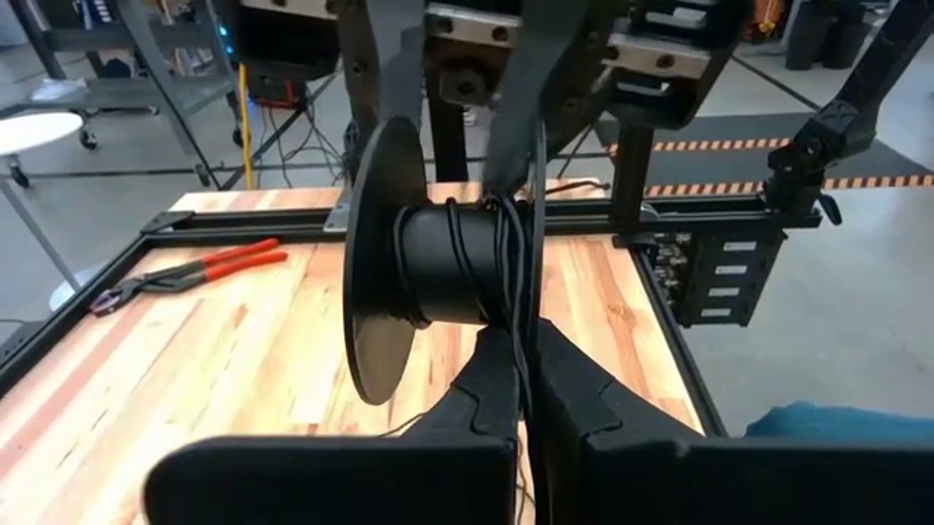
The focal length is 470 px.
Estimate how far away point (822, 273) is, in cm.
179.3
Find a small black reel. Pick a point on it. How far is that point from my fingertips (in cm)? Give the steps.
Where the fingertips would meet: at (514, 349), depth ≈ 11.0 cm
Small black reel: at (429, 260), depth ≈ 11.8 cm
Forward = object depth − fingertip depth = 11.8 − 11.0 = 0.8 cm
Right of the fingertips ≈ -2.0 cm
Down from the fingertips ≈ -2.1 cm
Distance = √(forward² + right² + down²) = √(0.8² + (-2.0)² + (-2.1)²) = 3.0 cm
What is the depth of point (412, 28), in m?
0.142
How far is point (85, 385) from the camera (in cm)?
52.9
